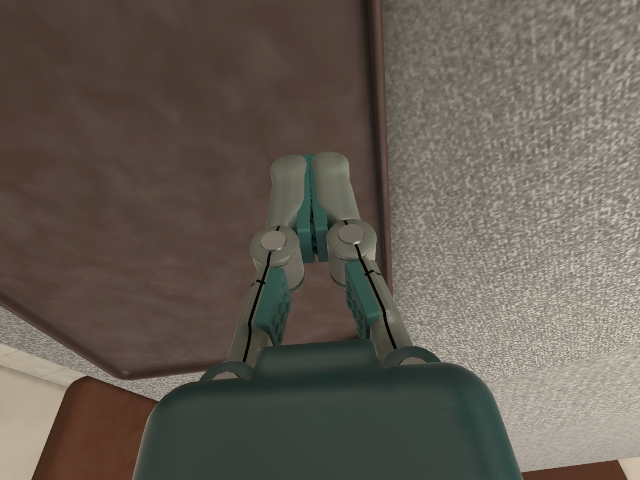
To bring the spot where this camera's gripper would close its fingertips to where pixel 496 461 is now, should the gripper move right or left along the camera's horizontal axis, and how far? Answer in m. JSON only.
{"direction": "right", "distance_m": 0.026}

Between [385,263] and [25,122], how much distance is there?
0.375 m

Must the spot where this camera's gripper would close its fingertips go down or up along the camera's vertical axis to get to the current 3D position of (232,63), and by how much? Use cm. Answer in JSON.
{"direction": "up", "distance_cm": 11.7}

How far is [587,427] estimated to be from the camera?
1.227 metres

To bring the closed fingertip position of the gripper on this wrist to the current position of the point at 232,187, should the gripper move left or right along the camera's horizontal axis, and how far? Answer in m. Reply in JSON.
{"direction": "left", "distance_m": 0.084}

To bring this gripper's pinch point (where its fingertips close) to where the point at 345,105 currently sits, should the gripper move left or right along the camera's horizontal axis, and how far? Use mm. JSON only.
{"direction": "right", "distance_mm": 24}

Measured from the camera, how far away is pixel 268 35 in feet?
0.867

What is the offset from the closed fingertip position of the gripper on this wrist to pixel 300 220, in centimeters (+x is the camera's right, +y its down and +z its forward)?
(-0.3, 1.0, -1.8)

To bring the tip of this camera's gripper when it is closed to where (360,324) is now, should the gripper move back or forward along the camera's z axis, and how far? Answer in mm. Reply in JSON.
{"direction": "back", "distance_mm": 33}

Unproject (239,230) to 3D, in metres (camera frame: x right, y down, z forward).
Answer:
(-0.090, -0.011, 0.414)

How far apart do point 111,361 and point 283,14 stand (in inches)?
24.85

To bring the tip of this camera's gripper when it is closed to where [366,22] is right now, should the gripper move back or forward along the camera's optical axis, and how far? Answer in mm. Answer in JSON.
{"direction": "forward", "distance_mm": 140}

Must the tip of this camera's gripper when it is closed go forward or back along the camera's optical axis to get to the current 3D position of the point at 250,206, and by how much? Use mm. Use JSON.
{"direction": "forward", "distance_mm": 268}

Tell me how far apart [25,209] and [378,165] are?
355mm

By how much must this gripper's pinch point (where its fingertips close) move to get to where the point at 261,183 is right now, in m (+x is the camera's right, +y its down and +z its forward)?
(-0.055, -0.040, 0.246)

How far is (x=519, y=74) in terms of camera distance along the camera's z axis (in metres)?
0.306

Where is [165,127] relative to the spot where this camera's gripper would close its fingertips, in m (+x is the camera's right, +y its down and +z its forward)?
(-0.128, -0.080, 0.195)

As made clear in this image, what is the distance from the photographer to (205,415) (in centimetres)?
5.6

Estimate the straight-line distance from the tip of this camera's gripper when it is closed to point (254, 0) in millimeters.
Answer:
197

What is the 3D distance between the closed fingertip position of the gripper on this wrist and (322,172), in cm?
1.0
